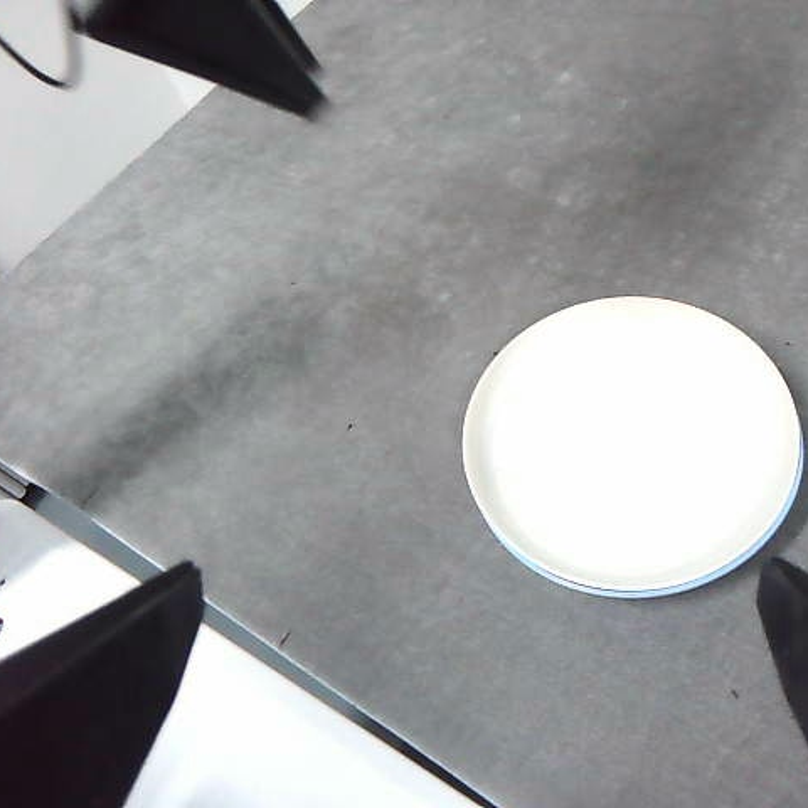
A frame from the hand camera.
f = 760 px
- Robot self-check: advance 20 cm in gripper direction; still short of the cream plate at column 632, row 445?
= Yep
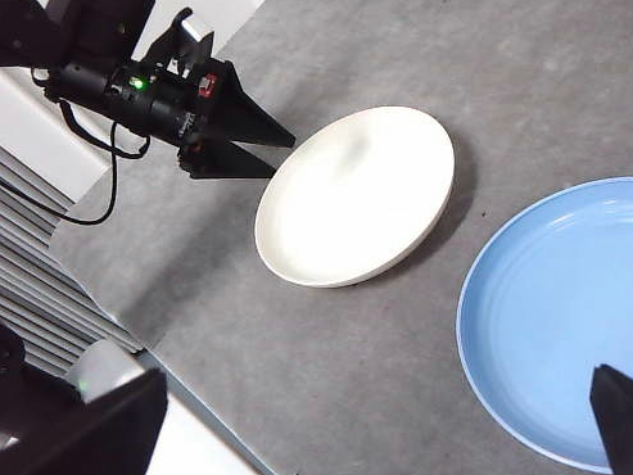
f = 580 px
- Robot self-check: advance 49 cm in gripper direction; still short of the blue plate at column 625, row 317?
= Nope
